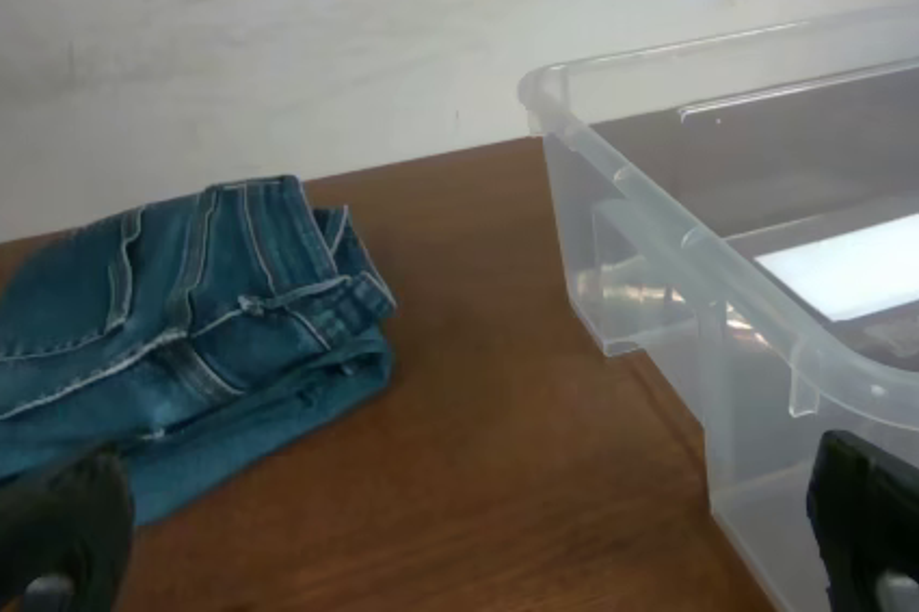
Q: For the blue jeans at (178,342), what's the left/right correction for the gripper in inches?
A: Looks like 5.2 inches to the left.
Q: If the gripper moves 4 inches in the direction it points, is it still short of the blue jeans at (178,342), or not?
A: yes
